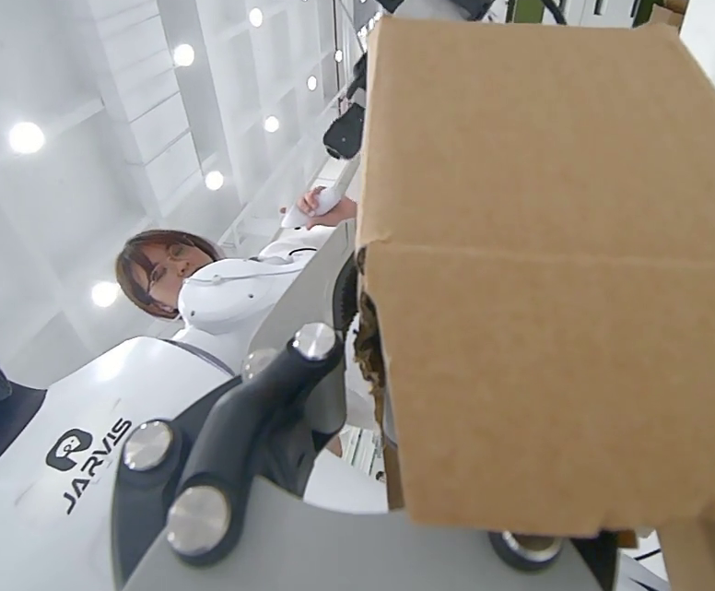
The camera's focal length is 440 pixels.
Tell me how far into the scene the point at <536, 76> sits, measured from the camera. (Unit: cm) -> 9.2
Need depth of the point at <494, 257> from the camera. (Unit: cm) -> 6.6
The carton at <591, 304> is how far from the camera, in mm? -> 62
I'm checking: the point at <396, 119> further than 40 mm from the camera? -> yes
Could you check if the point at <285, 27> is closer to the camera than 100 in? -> no
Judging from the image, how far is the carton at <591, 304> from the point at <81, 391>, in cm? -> 45.8
